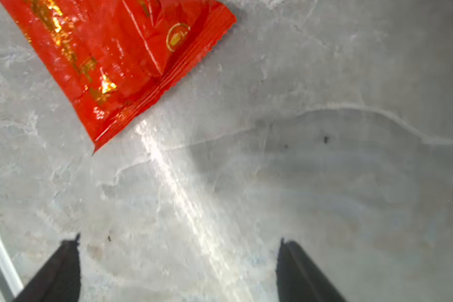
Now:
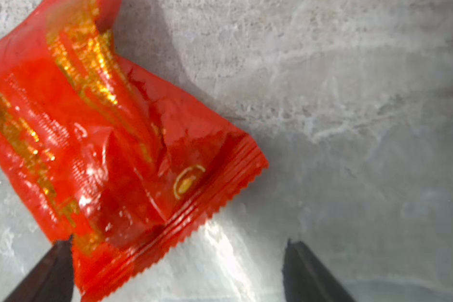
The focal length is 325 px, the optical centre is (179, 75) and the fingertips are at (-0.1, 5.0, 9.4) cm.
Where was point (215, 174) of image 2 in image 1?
[198, 34]
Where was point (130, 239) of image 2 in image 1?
[133, 90]
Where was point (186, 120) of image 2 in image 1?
out of view
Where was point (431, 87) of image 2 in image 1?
out of view
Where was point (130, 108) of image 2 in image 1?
out of view
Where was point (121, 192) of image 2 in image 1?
[127, 47]
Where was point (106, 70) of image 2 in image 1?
out of view
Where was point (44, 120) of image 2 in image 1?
out of view
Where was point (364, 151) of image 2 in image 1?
[307, 10]
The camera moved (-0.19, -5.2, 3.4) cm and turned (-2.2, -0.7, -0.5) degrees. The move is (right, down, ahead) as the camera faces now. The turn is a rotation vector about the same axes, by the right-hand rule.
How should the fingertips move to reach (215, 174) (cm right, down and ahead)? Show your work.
Same point in image 1: (198, 34)
Lens distortion: small
With the camera's turn undone = (198, 34) rotated by (2.2, 0.7, 0.5) degrees = (203, 21)
Disparity in y = 21 - 174 = -153 px
Pixels from centre = 21 - 75 = -54 px
Depth = (focal length × move down - pixels from centre × move ahead) / disparity = (325 × (-5.2) - (-54) × 3.4) / (-153) = (-1690 - (-183.6)) / (-153) = -1506.4 / (-153) = 9.8 cm
Right of the camera ≈ 1.1 cm
Down from the camera ≈ 2.8 cm
Offset = (right, down, depth) - fingertips = (1.1, 2.8, 9.8) - (-0.1, 5.0, 9.4) = (1.2, -2.2, 0.4) cm
Between the fingers? maybe
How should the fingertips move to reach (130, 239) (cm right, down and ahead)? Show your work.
Same point in image 1: (133, 90)
Lens distortion: small
With the camera's turn undone = (133, 90) rotated by (2.2, 0.7, 0.5) degrees = (137, 77)
Disparity in y = 77 - 239 = -162 px
Pixels from centre = 77 - 75 = 2 px
Depth = (focal length × move down - pixels from centre × move ahead) / disparity = (325 × (-5.2) - 2 × 3.4) / (-162) = (-1690 - 6.8) / (-162) = -1696.8 / (-162) = 10.5 cm
Right of the camera ≈ -1.6 cm
Down from the camera ≈ 5.0 cm
Offset = (right, down, depth) - fingertips = (-1.6, 5.0, 10.5) - (-0.1, 5.0, 9.4) = (-1.5, 0.0, 1.1) cm
Between the fingers? maybe
